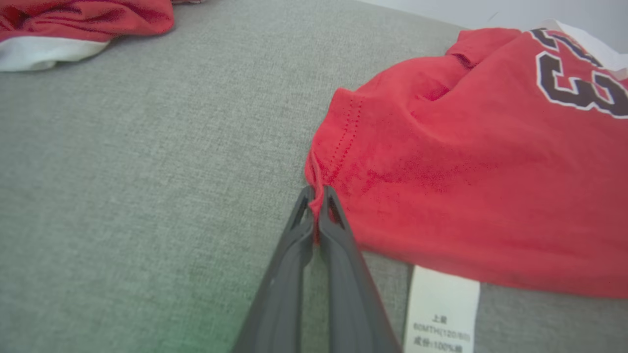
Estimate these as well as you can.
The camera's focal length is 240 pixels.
Q1. camera distance: pixel [539, 336] less than pixel [530, 145]? Reply YES or NO.
A1. YES.

Q2. depth from camera for pixel [388, 221]
(in centimetres) Tell me briefly.
A2. The depth of pixel [388, 221] is 11.0 cm.

Q3. Distance from camera to pixel [407, 310]: does it exceed 13 cm? Reply YES or NO.
A3. NO.

Q4. From the camera's point of view, which is nearer: pixel [332, 96] or pixel [339, 185]? Tell me briefly.
A4. Out of pixel [332, 96] and pixel [339, 185], closest to the camera is pixel [339, 185].

